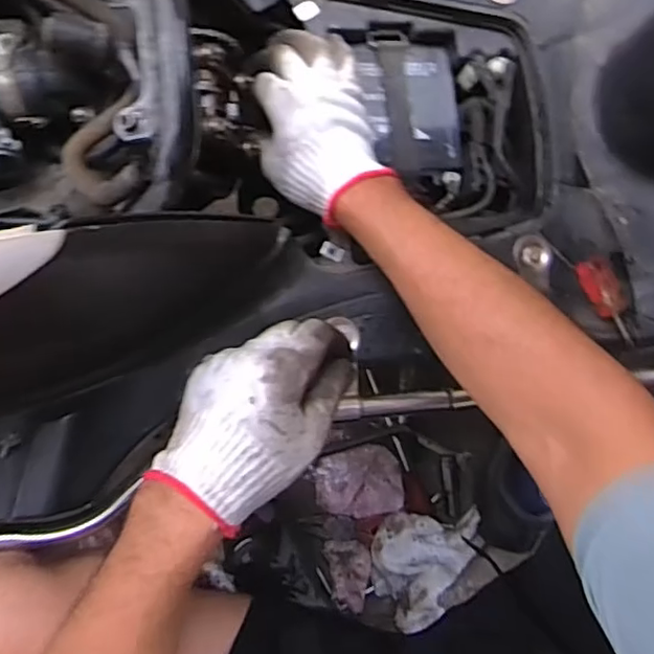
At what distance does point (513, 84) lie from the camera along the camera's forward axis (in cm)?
56.2

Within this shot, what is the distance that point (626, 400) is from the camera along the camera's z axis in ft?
1.135

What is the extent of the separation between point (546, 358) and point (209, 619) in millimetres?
329

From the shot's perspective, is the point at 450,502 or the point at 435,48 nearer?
the point at 435,48

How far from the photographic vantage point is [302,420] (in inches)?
15.08

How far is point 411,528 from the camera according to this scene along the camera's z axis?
77.8 centimetres

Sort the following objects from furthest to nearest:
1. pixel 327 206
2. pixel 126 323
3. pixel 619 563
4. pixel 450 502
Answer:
pixel 450 502 > pixel 327 206 > pixel 126 323 > pixel 619 563

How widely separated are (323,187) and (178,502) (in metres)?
0.248

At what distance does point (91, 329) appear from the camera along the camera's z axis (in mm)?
402

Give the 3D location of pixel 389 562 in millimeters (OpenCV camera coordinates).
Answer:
(77, 287, 775)

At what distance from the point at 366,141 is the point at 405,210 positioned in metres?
0.097

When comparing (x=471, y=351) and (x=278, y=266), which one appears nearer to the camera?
(x=471, y=351)

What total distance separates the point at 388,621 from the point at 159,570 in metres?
0.554

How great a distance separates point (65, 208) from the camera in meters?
0.433

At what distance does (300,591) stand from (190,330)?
1.393ft

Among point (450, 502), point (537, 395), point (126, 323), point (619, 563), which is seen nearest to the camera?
point (619, 563)

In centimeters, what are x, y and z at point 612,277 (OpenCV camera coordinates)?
(24.4, -4.2, 54.4)

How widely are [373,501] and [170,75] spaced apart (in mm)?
593

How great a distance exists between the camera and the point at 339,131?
48.5 cm

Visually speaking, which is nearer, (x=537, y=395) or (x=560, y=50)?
(x=537, y=395)

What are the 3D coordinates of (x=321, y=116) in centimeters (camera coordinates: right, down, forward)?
(-0.4, -15.9, 48.0)

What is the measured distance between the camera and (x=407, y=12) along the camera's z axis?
553mm

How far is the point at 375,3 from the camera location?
1.790 feet
